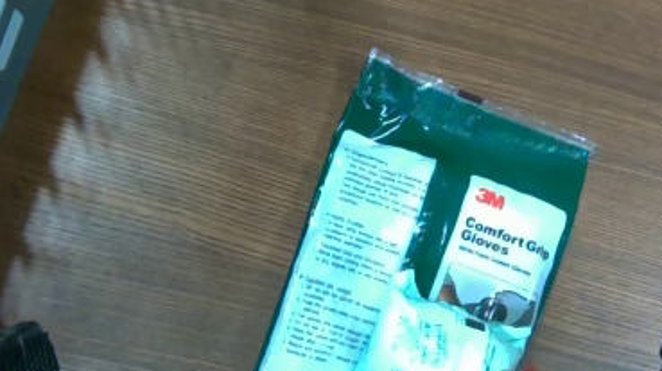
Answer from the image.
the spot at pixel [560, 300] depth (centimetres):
32
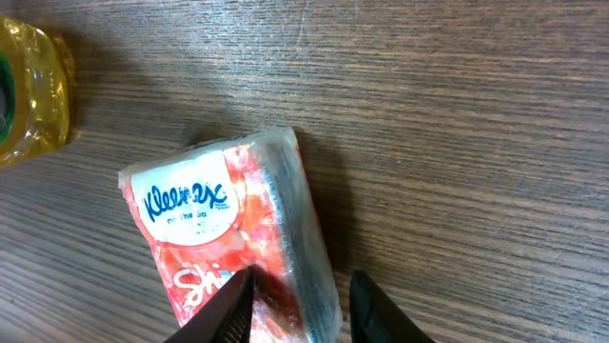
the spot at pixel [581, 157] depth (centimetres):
7
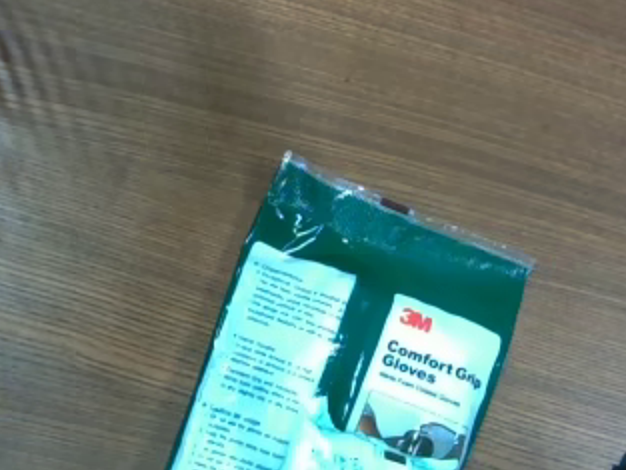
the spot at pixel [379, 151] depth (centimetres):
33
